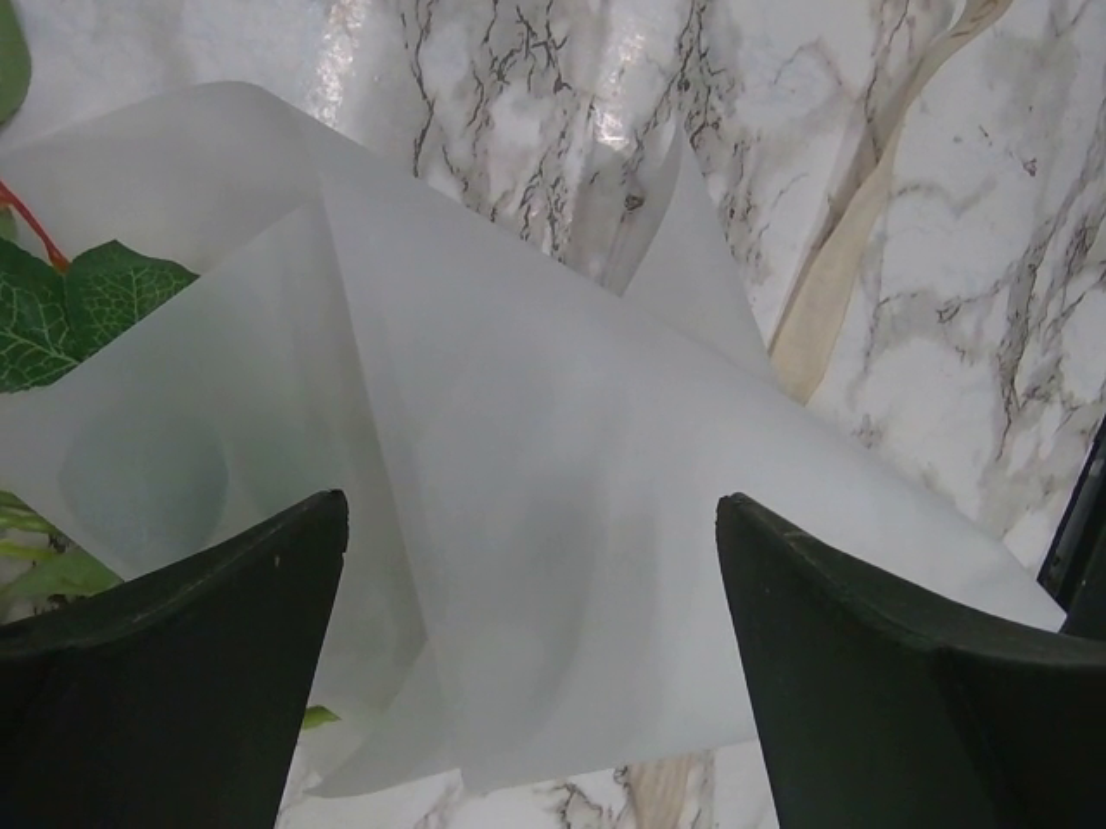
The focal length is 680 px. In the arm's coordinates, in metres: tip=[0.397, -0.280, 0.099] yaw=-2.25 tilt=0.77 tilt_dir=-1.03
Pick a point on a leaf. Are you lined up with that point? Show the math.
Leaf: pixel (37, 341)
Spot straight below the gripper: (506, 486)
Gap right in the image ≈ -0.096 m
Gap up in the image ≈ 0.037 m
Image right, in the arm's axes = (cos(yaw), sin(yaw)) = (cos(-2.25), sin(-2.25)) = (-0.628, -0.778)
Image up, in the arm's axes = (-sin(yaw), cos(yaw)) = (0.778, -0.628)
Move = gap right × image right + gap up × image up = -0.096 × (-0.628, -0.778) + 0.037 × (0.778, -0.628) = (0.089, 0.051) m
Target = tip + move = (0.397, -0.280) + (0.089, 0.051) = (0.486, -0.229) m
Length of the move = √(0.089² + 0.051²) = 0.103 m
Lined up (within 0.02 m)? 0.103 ≥ 0.02, so no
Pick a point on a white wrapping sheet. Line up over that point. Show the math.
White wrapping sheet: pixel (536, 448)
Spot straight below the gripper: (506, 486)
Gap right in the image ≈ 0.009 m
Gap up in the image ≈ 0.008 m
Image right, in the arm's axes = (cos(yaw), sin(yaw)) = (cos(-2.25), sin(-2.25)) = (-0.628, -0.778)
Image up, in the arm's axes = (-sin(yaw), cos(yaw)) = (0.778, -0.628)
Move = gap right × image right + gap up × image up = 0.009 × (-0.628, -0.778) + 0.008 × (0.778, -0.628) = (0.001, -0.012) m
Target = tip + move = (0.397, -0.280) + (0.001, -0.012) = (0.398, -0.292) m
Length of the move = √(0.001² + (-0.012)²) = 0.012 m
Lined up before moving (within 0.02 m)? 0.012 < 0.02, so yes
